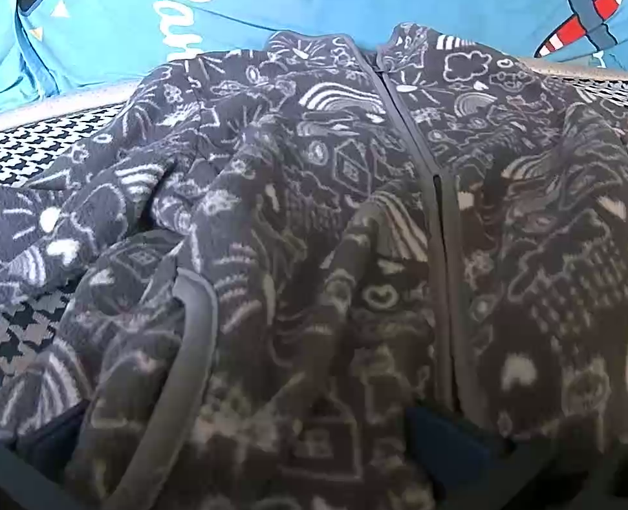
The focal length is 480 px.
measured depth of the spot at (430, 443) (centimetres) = 11.4
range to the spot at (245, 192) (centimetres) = 17.2
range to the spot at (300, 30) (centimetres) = 44.6
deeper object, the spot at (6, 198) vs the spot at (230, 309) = spot at (6, 198)
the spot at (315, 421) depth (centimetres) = 12.9
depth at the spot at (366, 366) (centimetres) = 14.3
